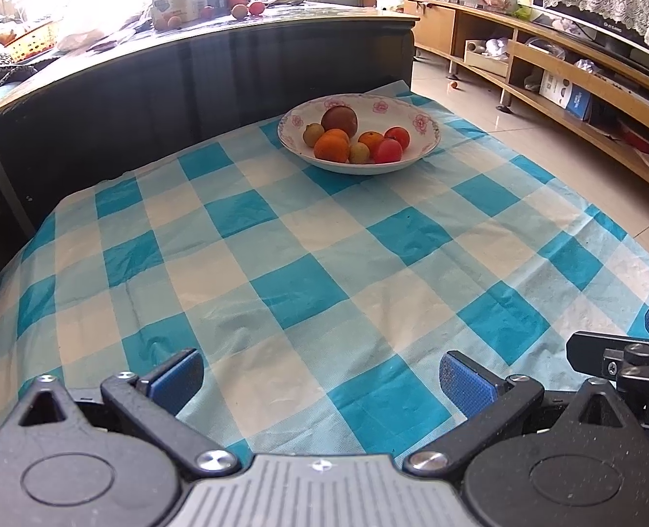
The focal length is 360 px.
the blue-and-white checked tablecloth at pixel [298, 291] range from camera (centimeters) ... 27
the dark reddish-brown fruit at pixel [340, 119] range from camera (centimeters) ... 38
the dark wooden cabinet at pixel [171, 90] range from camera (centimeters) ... 38
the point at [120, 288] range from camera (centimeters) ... 27
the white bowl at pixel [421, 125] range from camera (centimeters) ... 40
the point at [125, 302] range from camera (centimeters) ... 26
